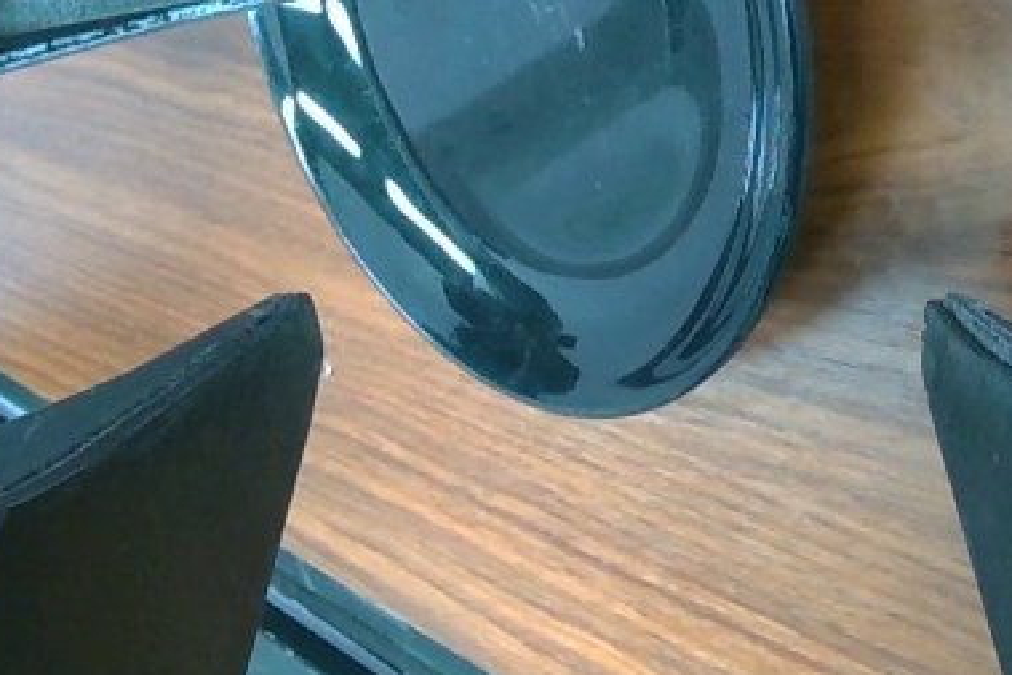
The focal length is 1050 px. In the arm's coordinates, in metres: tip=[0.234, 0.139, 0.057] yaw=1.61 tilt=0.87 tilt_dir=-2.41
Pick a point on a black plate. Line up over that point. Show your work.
Black plate: pixel (540, 76)
Going straight down, the gripper lands at: (726, 261)
Gap right in the image ≈ -0.045 m
Gap up in the image ≈ 0.026 m
Image right, in the arm's axes = (cos(yaw), sin(yaw)) = (cos(1.61), sin(1.61)) = (-0.039, 0.999)
Image up, in the arm's axes = (-sin(yaw), cos(yaw)) = (-0.999, -0.039)
Move = gap right × image right + gap up × image up = -0.045 × (-0.039, 0.999) + 0.026 × (-0.999, -0.039) = (-0.024, -0.046) m
New position = tip + move = (0.234, 0.139) + (-0.024, -0.046) = (0.210, 0.093) m
Length of the move = √((-0.024)² + (-0.046)²) = 0.052 m
Lined up before the move (within 0.02 m)? 0.052 ≥ 0.02, so no
